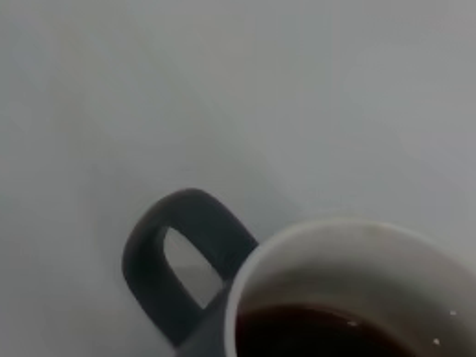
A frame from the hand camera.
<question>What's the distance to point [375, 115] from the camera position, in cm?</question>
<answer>About 42.6 centimetres from the camera.</answer>
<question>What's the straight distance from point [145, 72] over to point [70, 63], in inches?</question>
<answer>Close to 1.1 inches.</answer>
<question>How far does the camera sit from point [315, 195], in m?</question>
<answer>I'd estimate 0.397 metres.</answer>
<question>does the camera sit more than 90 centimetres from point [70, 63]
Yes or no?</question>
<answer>no</answer>
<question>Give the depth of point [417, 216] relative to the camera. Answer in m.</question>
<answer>That's 0.403 metres.</answer>
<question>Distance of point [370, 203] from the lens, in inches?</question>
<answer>The depth is 15.8 inches.</answer>
